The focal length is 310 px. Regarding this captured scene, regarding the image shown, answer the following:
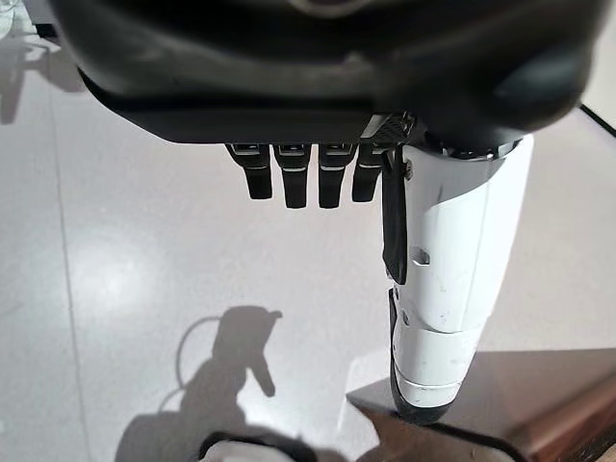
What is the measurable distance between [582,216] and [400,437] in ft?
2.655

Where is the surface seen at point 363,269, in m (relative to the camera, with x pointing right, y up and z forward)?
(0.102, -0.095, 0.686)

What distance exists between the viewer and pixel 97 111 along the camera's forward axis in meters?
0.743

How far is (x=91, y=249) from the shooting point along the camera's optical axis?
1.918ft

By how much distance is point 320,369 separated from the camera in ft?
1.866

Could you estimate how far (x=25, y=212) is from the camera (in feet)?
1.937

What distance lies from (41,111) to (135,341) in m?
0.587

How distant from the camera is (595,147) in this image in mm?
1045

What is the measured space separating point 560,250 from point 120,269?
1.030 m

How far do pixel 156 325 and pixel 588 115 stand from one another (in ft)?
4.887

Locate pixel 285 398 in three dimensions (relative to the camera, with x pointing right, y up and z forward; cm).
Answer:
(-5.3, -29.3, 53.4)

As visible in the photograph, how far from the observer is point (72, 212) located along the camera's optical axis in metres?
0.612

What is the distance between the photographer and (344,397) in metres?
0.555

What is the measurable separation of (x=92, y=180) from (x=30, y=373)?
369mm

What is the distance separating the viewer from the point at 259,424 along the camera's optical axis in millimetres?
508

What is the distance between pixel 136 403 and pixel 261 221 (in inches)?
15.16

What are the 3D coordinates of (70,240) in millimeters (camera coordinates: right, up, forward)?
(-459, -25, 585)

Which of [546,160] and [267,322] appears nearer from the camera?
[267,322]

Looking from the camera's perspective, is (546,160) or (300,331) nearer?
(300,331)

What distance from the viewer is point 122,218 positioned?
0.627 m

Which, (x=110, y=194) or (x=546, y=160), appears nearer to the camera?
(x=110, y=194)
